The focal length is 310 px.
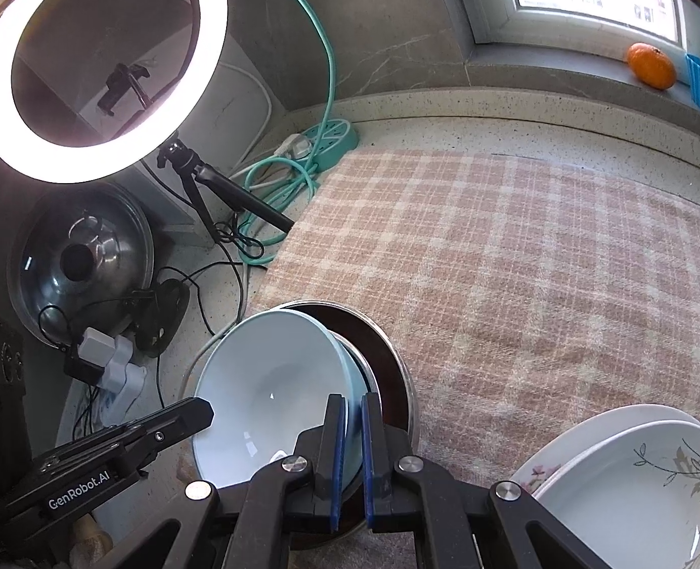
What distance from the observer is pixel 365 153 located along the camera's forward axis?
368 mm

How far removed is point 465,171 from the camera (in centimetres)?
29.2

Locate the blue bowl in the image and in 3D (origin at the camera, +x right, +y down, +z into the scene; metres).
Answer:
[269, 390], at (-0.045, 0.059, 0.164)

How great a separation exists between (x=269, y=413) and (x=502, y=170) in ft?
0.972

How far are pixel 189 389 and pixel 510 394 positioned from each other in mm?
346

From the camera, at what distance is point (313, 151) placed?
1.357 feet

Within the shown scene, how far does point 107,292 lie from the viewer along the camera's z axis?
433mm

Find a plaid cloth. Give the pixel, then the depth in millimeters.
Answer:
(527, 274), 208 millimeters

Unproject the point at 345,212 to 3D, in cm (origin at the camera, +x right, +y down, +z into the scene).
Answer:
(-0.5, -7.6, 32.4)

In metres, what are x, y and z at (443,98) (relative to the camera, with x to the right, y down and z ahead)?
(0.134, -0.276, 0.385)

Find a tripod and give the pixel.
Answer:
(97,77)

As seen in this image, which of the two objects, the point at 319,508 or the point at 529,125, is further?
the point at 529,125

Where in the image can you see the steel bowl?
(391, 360)

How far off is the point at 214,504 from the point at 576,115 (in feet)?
1.632

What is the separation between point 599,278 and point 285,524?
24.7 cm

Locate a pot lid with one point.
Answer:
[82,259]

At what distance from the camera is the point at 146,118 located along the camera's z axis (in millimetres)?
221

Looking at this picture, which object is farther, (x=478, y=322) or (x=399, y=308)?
(x=399, y=308)

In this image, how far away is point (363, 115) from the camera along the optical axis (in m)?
0.479

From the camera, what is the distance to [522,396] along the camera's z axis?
168mm

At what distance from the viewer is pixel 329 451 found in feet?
0.258

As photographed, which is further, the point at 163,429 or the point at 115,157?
the point at 115,157
